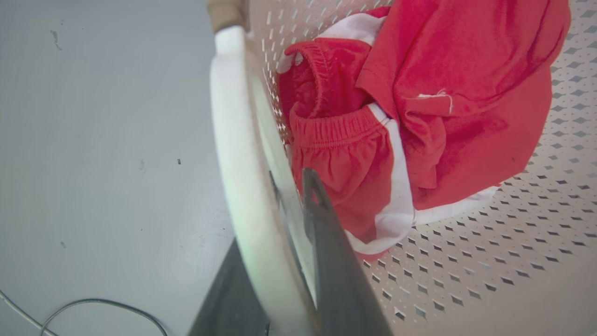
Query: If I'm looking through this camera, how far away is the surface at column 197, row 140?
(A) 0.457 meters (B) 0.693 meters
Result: A
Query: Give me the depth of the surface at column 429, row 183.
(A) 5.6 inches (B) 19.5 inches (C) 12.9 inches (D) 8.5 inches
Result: D
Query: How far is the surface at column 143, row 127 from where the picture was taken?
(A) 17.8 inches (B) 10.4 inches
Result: A
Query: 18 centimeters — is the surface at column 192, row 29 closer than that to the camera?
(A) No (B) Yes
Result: A
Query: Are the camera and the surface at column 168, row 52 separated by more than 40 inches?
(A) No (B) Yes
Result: A
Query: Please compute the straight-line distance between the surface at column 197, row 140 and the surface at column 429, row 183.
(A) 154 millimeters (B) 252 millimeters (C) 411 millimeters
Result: C
